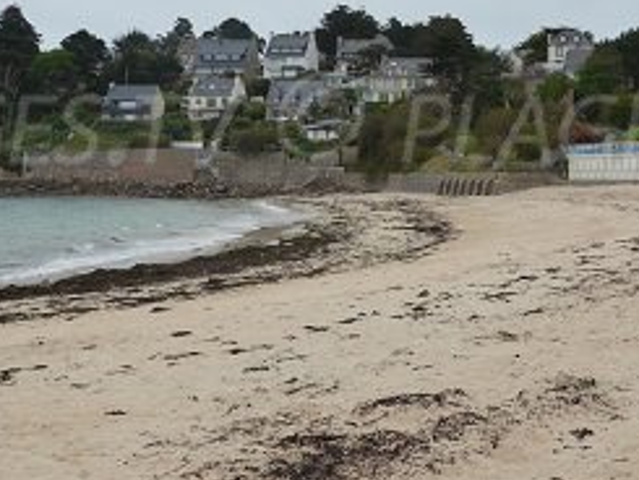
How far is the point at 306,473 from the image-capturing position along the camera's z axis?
641cm

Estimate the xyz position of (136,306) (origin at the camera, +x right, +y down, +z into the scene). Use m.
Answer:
(-3.11, 1.12, 16.25)

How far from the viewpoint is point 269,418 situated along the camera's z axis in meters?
7.79

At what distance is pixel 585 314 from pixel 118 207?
53406 millimetres

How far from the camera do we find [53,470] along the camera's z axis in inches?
275

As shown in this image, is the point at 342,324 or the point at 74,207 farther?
the point at 74,207

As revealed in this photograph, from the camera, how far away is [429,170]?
6952 centimetres

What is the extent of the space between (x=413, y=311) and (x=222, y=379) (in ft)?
12.5

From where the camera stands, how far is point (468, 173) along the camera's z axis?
65.2 meters

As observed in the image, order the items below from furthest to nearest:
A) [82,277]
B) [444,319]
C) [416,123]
[416,123] > [82,277] > [444,319]

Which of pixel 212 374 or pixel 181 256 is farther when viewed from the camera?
pixel 181 256

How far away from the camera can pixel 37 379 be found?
33.3ft

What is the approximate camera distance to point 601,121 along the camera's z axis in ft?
238

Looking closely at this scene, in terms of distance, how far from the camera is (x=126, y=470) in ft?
22.4

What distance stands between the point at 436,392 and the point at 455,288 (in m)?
6.45

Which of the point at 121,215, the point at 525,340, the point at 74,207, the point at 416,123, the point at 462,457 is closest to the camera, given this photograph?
the point at 462,457

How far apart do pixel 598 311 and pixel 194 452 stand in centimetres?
581

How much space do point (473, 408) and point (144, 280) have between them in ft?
45.1

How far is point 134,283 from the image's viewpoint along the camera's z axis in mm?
19942

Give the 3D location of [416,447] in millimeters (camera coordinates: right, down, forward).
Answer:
(712, 1497, 6732)

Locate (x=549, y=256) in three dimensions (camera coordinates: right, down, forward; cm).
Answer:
(457, 34, 1792)

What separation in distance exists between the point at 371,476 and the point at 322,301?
27.0ft
